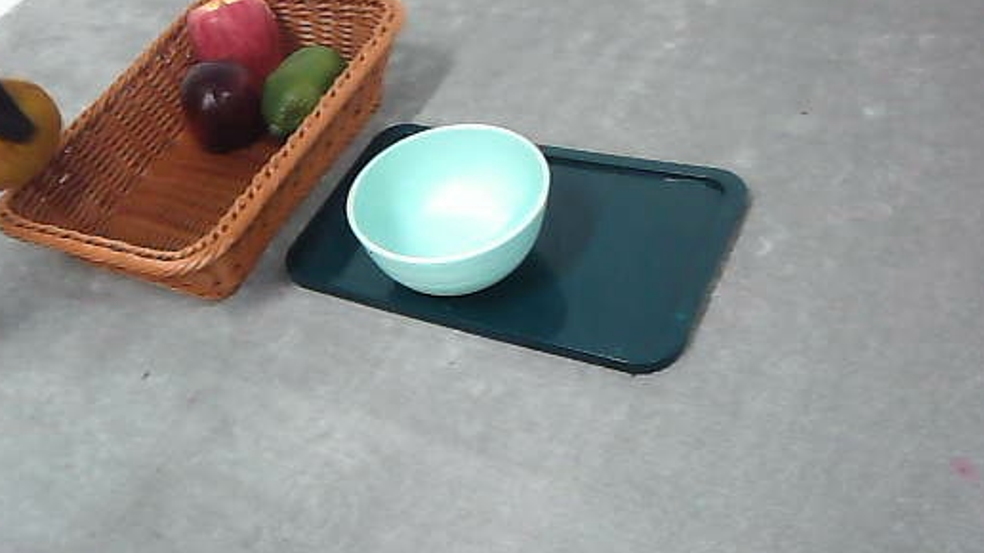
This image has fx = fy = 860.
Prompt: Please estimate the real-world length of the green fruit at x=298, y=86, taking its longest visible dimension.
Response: 71 millimeters

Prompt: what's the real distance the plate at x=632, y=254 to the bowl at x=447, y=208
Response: 120 millimeters

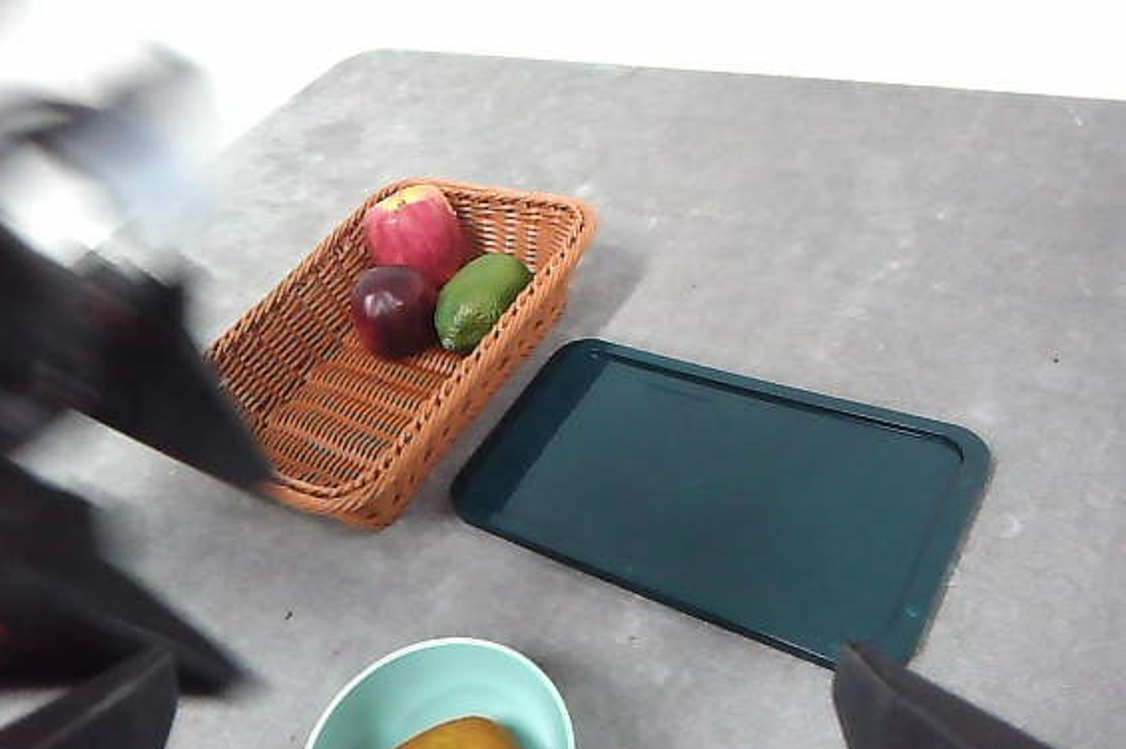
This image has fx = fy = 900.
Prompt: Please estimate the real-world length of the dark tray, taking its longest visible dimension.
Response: 271 millimeters

